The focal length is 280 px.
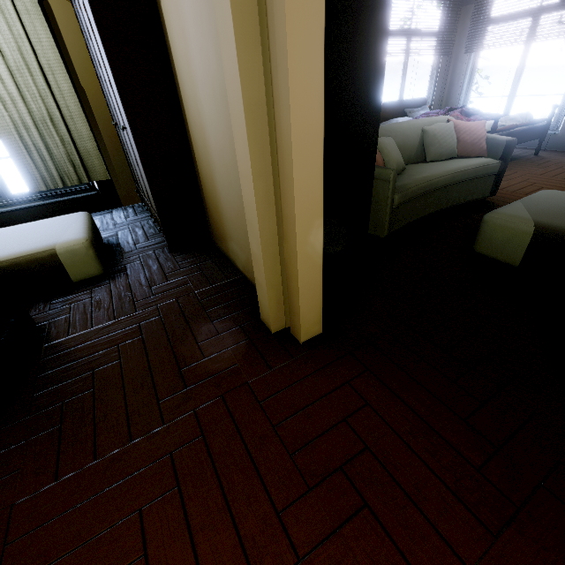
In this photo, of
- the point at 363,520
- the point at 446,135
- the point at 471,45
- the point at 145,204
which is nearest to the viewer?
the point at 363,520

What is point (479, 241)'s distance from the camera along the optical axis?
2.25 metres

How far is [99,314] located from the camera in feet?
6.74

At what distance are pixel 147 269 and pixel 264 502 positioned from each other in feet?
6.97

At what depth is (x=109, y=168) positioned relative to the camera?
12.9 ft

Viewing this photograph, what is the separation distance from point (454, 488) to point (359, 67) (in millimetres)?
1666

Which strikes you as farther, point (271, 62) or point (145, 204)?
point (145, 204)

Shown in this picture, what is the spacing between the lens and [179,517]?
1.02 metres

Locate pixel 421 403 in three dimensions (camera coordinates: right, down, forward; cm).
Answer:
(65, 56, 131)

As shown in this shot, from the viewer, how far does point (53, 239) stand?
2.30m

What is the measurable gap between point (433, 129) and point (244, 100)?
2.85m

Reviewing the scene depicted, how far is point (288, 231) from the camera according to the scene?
4.40 ft

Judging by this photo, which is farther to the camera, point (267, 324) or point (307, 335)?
point (267, 324)

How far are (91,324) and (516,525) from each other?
240 cm

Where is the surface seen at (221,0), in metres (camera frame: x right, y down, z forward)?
(-0.21, -0.97, 0.98)

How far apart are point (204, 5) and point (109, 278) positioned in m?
2.06

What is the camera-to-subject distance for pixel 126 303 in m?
2.15

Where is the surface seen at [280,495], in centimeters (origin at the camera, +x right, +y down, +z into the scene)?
(-1, 79, 105)

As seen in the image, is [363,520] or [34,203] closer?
[363,520]

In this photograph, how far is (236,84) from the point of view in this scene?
1084 millimetres

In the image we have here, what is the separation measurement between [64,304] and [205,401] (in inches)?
62.6

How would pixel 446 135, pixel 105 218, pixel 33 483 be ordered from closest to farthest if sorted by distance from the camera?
pixel 33 483
pixel 446 135
pixel 105 218

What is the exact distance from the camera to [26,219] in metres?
3.73
